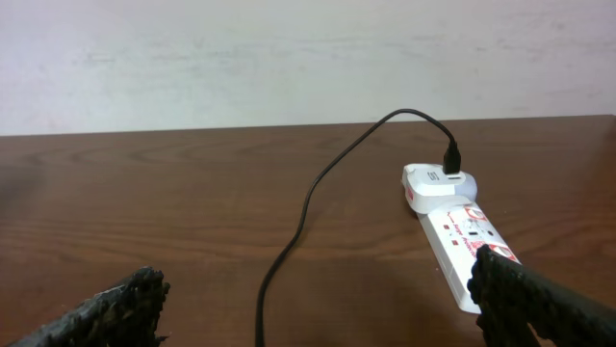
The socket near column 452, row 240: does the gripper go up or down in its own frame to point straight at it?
down
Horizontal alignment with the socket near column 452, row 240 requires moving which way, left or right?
right
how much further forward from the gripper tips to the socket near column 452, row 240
6.9 in
